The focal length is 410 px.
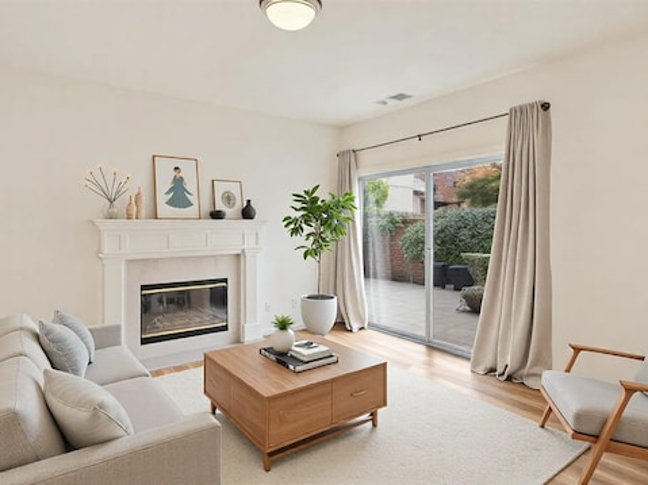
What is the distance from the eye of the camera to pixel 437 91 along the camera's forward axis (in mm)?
4182

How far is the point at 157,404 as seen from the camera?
2.12 metres

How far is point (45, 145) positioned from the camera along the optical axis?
3714mm

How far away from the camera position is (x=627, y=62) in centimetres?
300

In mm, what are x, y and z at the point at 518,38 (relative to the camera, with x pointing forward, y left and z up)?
(3025, -1441, 1511)

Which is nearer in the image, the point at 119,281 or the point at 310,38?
the point at 310,38

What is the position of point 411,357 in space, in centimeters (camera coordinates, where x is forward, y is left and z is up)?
(430, -92, -121)

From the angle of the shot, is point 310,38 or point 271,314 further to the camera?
point 271,314

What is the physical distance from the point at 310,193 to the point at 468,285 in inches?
79.3

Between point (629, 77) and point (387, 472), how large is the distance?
126 inches

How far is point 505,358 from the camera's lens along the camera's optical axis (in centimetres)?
369

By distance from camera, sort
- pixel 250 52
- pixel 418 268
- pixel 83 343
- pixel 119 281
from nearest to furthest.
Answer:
pixel 83 343 < pixel 250 52 < pixel 119 281 < pixel 418 268

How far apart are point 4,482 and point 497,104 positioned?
4.20 metres

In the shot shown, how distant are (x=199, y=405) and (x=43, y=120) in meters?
2.89

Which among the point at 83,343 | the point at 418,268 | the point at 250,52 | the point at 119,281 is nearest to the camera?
the point at 83,343

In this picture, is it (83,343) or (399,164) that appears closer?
(83,343)

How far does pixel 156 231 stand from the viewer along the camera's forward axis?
4.18 meters

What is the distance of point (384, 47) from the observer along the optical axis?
3.16 meters

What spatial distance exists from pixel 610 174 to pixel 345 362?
2.44 metres

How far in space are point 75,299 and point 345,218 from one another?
2890 millimetres

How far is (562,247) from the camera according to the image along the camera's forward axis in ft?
11.1

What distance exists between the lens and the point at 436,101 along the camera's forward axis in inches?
174

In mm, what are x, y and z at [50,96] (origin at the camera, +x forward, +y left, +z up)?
(3721, 2481, 1327)
